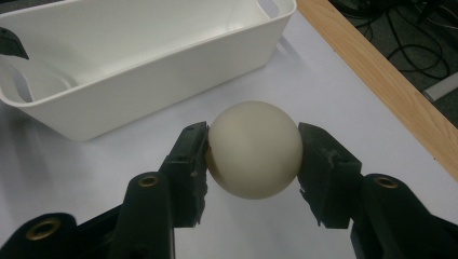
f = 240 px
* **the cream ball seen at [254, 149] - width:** 35 millimetres
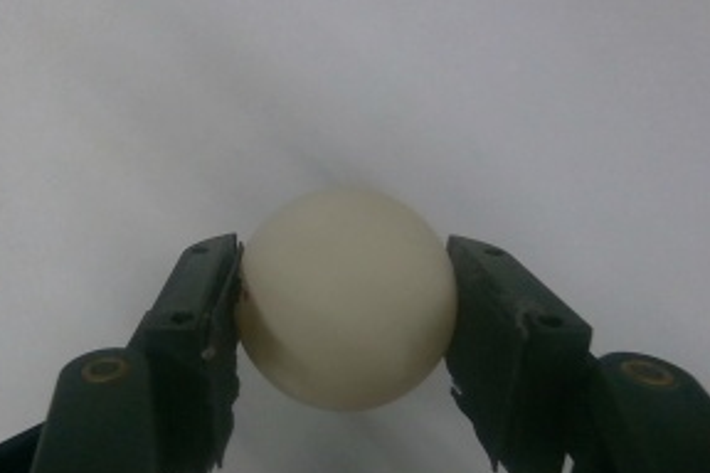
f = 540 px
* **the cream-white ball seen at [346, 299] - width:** 36 millimetres
